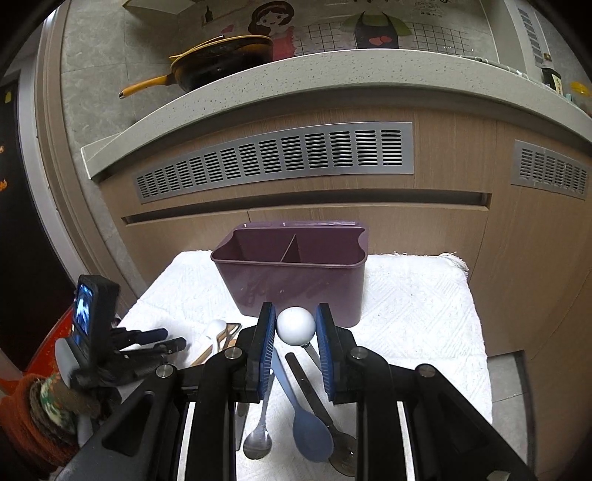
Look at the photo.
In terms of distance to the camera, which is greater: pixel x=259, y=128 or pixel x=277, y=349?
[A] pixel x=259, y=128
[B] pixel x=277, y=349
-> A
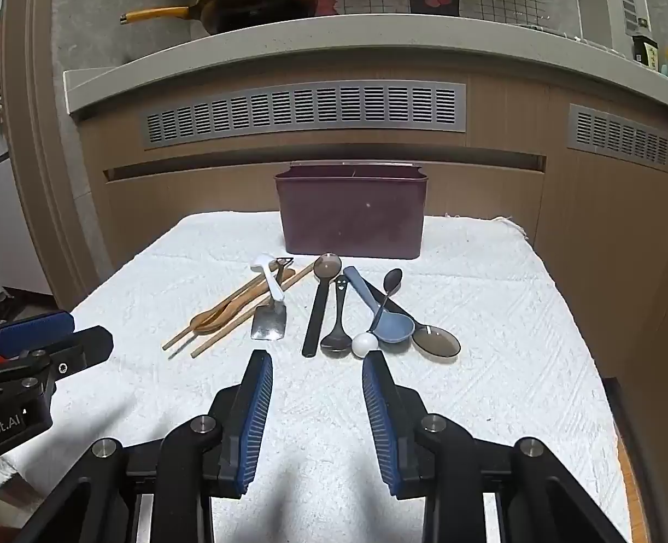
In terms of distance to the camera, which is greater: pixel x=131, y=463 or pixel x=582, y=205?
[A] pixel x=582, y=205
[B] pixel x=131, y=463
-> A
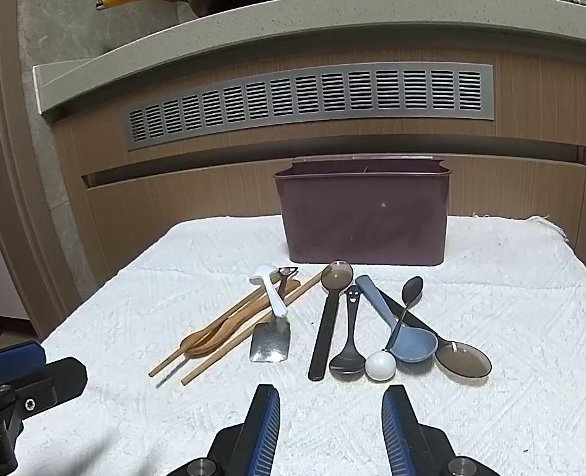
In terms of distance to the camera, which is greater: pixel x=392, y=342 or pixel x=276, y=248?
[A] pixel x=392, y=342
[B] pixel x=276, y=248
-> B
